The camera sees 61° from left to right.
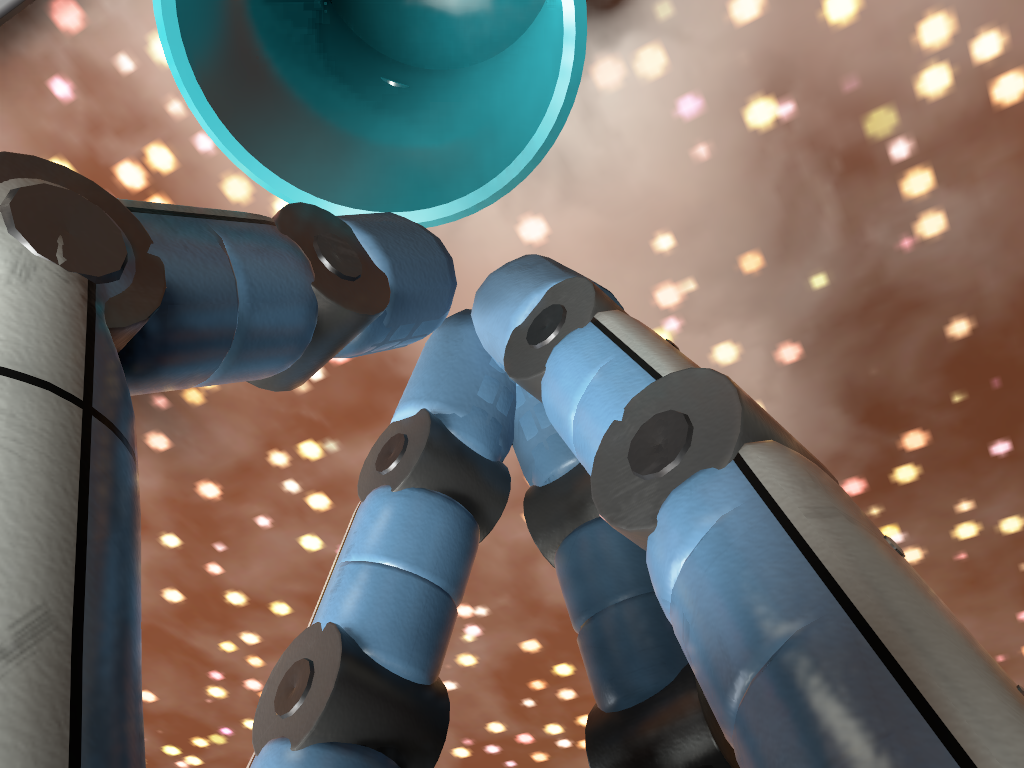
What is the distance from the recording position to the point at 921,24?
23.1cm

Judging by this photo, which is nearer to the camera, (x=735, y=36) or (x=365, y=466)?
(x=365, y=466)

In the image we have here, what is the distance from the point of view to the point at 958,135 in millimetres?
248

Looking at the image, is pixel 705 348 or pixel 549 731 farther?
pixel 549 731

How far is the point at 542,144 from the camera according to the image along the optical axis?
16.0cm

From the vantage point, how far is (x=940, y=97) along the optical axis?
24.2 centimetres

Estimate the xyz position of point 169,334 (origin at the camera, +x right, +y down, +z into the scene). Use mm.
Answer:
(-30, -4, 76)

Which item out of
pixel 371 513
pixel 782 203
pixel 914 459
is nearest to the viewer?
pixel 371 513

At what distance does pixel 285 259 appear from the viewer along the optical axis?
0.292ft

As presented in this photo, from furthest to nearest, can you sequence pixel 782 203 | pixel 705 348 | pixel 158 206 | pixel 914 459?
pixel 914 459 → pixel 705 348 → pixel 782 203 → pixel 158 206

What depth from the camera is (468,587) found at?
1.242 ft

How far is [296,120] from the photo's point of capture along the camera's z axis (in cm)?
18.6

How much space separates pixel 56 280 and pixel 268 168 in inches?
4.34

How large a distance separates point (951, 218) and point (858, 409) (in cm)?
7.6

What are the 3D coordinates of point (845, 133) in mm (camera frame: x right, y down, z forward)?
(96, -72, 249)

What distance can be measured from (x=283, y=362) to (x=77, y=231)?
0.028 m

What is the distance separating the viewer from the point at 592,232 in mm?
273

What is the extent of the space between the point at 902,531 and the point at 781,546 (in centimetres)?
31.4

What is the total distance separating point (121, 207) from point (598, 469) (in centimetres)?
5.0

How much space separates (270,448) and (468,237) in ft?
0.404

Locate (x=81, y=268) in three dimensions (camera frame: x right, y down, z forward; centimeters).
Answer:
(-3.3, -0.9, 6.6)

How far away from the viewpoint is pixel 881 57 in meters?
0.236
